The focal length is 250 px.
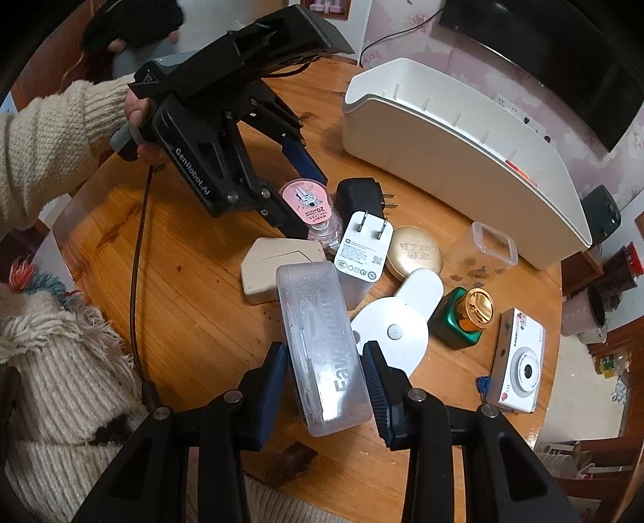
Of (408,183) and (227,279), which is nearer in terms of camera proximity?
(227,279)

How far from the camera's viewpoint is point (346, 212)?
0.193m

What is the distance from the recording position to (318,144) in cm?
25.2

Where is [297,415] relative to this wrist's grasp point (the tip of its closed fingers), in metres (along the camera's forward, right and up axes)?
(0.019, -0.019, -0.051)

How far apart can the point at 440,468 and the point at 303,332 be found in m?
0.082

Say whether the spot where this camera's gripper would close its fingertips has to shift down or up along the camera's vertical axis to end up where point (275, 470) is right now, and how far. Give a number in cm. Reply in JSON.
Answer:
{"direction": "down", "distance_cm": 8.9}

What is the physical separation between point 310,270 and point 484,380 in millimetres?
169

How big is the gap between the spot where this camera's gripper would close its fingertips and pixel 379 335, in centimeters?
4.0

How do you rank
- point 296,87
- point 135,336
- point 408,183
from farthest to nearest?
point 296,87, point 408,183, point 135,336

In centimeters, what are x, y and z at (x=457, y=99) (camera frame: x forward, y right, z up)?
(27.6, 21.3, 29.9)

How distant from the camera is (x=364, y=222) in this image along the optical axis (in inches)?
5.61

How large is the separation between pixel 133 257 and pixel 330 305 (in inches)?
7.48

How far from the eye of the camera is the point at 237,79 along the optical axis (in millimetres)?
90

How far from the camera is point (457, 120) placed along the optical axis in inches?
12.02

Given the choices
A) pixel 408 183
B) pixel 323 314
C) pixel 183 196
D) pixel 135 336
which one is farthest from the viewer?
pixel 408 183

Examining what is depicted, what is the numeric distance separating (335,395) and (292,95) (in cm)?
40.1

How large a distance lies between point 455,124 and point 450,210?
22.5 centimetres

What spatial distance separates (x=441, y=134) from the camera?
16.5 cm

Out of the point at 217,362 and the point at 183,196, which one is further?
the point at 183,196

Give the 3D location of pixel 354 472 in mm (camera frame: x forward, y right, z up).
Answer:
(135, 20, -130)

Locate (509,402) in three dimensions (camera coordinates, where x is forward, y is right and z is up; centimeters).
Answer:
(14.1, 14.7, -9.5)

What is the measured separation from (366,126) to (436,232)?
0.122 meters

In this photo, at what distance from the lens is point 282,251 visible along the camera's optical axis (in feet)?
0.547

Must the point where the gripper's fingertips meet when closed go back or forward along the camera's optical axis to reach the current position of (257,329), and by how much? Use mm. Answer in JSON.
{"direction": "forward", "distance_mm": 39}

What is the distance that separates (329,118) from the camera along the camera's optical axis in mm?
278

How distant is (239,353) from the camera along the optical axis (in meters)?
0.160

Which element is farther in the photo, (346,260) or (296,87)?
(296,87)
